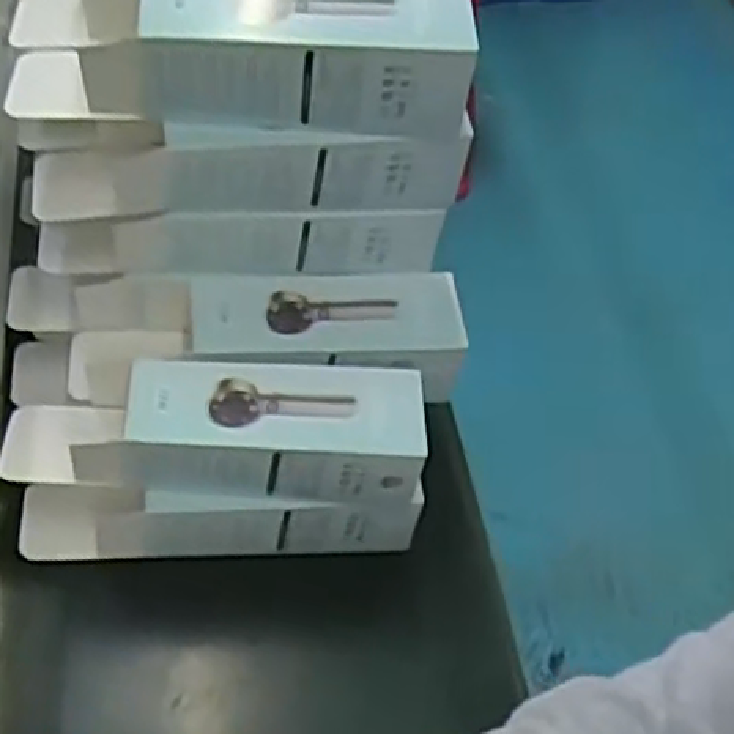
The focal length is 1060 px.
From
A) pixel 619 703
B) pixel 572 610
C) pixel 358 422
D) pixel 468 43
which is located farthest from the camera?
pixel 572 610

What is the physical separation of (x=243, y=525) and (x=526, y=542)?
3.188ft

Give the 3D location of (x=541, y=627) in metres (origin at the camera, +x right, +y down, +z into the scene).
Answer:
(0.246, 0.369, 1.482)

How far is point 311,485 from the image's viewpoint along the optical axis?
58.9 cm

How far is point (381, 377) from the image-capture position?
59.7 centimetres

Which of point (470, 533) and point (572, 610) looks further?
point (572, 610)

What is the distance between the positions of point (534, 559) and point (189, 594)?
94.3 cm

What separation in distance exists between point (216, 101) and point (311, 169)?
63 millimetres

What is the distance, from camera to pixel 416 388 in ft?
1.938

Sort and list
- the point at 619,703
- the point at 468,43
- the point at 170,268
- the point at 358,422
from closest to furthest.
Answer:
the point at 619,703, the point at 468,43, the point at 358,422, the point at 170,268

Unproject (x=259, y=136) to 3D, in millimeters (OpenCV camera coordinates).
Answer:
(-56, -120, 553)

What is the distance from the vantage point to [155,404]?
0.569 metres

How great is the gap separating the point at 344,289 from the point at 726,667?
37.4cm

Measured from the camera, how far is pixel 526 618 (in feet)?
4.891

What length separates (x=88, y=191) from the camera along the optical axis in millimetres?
572

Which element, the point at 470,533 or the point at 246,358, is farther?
the point at 470,533

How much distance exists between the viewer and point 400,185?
23.41 inches

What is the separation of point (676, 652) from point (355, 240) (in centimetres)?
35.5

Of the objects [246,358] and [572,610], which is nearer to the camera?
[246,358]

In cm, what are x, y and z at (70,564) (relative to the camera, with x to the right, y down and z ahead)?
(-17.7, 11.8, 62.4)

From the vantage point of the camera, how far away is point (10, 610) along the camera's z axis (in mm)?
589

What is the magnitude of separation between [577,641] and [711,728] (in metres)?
1.204

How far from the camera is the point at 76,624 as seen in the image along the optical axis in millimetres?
604
